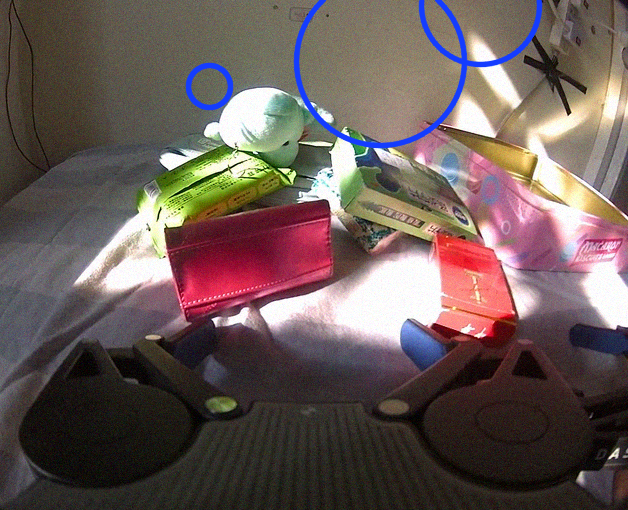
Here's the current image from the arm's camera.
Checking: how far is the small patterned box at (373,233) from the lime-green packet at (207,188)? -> 5.2 inches.
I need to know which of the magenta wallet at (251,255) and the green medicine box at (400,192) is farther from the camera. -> The green medicine box.
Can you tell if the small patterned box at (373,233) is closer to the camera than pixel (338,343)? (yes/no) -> No.
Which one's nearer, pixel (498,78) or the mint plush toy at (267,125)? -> The mint plush toy at (267,125).
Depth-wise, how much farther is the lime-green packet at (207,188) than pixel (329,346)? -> 2.6 inches.
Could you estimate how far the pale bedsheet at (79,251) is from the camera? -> 7.6 inches.
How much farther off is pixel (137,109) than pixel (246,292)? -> 9.0 inches.
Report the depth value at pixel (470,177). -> 10.9 inches.
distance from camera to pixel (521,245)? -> 8.1 inches.
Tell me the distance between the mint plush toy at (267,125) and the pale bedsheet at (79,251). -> 7.4 inches.
